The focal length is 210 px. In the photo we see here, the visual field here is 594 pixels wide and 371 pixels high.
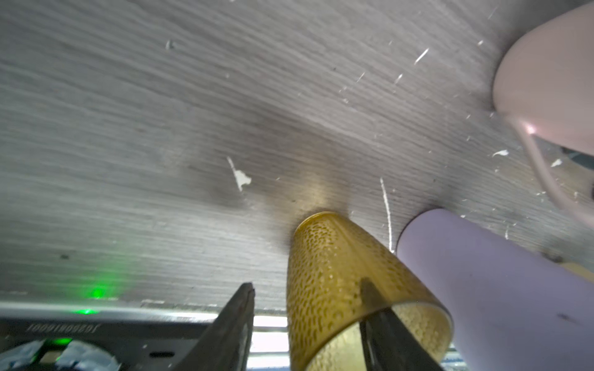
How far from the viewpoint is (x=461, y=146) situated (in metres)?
0.158

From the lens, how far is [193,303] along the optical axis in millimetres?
151

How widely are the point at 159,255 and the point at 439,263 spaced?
0.597 ft

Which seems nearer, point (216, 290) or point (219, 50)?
point (219, 50)

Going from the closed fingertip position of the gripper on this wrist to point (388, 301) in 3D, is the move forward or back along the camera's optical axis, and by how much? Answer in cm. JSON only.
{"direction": "back", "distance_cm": 2.1}

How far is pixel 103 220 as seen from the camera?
0.115 metres

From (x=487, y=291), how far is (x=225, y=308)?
0.131 meters

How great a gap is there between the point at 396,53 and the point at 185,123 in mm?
124

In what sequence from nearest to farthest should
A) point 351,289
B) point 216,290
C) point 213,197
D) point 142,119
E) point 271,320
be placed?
1. point 351,289
2. point 142,119
3. point 213,197
4. point 216,290
5. point 271,320

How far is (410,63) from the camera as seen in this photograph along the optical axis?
125mm

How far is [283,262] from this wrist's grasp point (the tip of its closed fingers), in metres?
0.065

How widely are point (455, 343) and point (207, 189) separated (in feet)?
0.562

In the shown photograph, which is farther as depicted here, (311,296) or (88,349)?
(88,349)

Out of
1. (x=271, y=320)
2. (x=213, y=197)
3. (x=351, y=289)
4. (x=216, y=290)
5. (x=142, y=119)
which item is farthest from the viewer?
(x=271, y=320)

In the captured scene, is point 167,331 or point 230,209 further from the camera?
point 167,331

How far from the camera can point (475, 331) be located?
0.357ft

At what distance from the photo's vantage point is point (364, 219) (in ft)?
0.527

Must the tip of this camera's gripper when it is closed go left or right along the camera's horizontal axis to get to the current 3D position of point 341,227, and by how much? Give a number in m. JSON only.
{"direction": "right", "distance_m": 0.023}

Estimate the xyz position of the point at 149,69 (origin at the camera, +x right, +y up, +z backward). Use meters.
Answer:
(-0.072, 0.047, -0.096)

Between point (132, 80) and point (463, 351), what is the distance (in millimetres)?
218

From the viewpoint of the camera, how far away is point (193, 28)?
0.094 metres

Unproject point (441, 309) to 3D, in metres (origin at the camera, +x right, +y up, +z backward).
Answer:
(0.053, -0.049, -0.081)

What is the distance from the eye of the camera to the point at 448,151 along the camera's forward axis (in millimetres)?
156

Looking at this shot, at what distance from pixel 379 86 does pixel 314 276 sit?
0.107 metres

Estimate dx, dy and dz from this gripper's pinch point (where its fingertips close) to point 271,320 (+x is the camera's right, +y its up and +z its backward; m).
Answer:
(-0.028, -0.063, -0.081)

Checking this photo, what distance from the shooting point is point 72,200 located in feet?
0.354

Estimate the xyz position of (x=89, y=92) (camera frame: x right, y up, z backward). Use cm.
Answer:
(-9.8, 3.6, -9.4)
